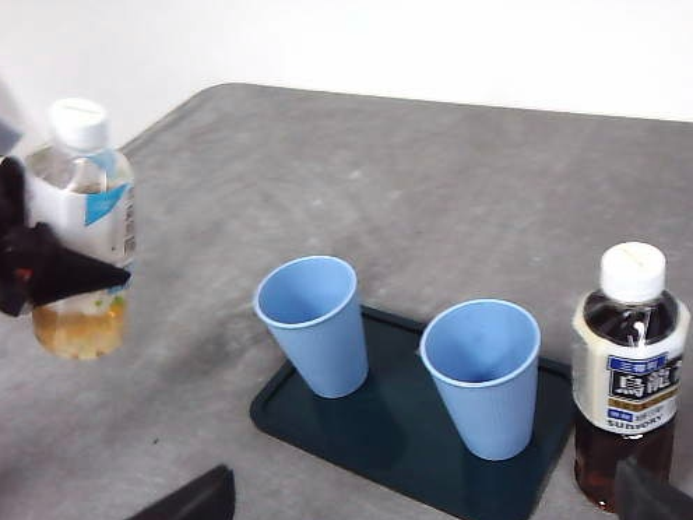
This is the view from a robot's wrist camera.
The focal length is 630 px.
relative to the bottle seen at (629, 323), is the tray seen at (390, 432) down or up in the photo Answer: down
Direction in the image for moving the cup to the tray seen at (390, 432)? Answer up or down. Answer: down
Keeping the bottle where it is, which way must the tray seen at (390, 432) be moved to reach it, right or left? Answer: right
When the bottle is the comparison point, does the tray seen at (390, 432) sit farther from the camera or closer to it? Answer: farther
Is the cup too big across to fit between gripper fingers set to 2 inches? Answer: Yes
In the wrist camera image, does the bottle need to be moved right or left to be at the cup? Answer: left
